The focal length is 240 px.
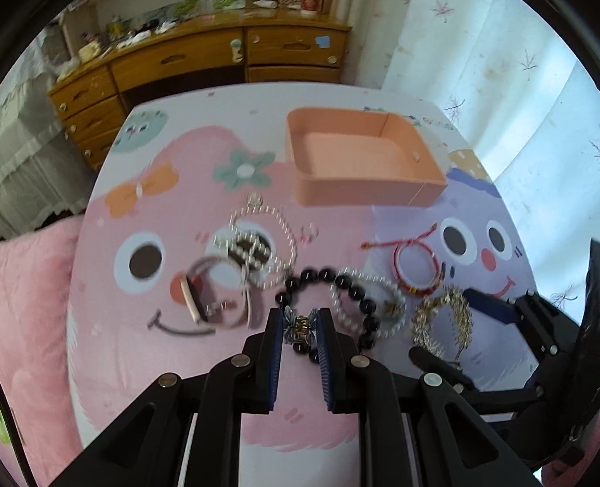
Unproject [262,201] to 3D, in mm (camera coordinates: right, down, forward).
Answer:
(-39, -45, 248)

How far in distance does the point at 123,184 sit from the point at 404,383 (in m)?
0.350

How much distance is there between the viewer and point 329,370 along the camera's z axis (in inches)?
2.90

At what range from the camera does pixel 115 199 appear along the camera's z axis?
236 millimetres

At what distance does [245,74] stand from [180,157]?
0.622 m

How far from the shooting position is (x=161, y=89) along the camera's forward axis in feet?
2.044

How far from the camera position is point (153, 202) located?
0.238 metres

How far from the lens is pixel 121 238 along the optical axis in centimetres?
21.5

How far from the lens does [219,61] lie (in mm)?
592

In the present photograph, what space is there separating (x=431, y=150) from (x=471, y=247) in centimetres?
17.7

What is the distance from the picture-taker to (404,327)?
0.203 metres

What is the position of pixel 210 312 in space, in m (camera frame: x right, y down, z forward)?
(-0.079, 0.061, 0.193)

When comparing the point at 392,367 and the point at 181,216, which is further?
the point at 181,216

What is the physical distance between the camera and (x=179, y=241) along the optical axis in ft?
0.723

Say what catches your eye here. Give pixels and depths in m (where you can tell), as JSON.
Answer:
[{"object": "red cord bracelet", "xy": [417, 264]}, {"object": "empty orange box", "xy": [359, 160], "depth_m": 0.290}, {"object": "wooden dresser", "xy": [204, 71], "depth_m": 0.614}, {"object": "black bead bracelet", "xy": [337, 282]}, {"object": "small blue-and-gold hair clip", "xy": [301, 327], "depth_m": 0.123}, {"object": "pearl necklace", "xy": [258, 241]}]

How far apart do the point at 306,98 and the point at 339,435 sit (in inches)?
18.17

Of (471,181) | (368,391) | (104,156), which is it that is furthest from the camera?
(104,156)

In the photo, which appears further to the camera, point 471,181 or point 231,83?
point 231,83
